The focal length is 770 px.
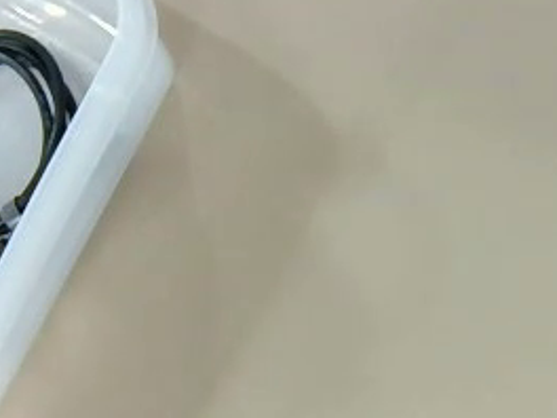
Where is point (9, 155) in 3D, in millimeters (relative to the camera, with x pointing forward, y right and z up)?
(447, -164, 34)

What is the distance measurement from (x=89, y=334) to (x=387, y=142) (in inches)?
8.19

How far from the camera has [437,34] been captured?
16.23 inches

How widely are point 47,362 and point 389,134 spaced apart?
0.807 ft

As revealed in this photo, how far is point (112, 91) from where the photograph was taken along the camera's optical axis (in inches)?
13.02

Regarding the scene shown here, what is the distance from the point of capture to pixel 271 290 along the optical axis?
42.6cm

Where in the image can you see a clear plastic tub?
[24, 305]

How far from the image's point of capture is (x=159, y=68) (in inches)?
15.64

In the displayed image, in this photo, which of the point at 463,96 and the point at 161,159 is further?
the point at 161,159

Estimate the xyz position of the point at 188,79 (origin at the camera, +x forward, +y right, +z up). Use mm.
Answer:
(439, -53, 75)

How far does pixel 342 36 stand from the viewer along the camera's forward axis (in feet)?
1.39

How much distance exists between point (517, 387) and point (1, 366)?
28.6 centimetres

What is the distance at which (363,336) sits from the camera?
415 millimetres

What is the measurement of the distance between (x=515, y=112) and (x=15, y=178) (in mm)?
294

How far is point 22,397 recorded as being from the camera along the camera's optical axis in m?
0.45

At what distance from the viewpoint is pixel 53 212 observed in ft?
1.11

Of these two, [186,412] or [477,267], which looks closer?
[477,267]
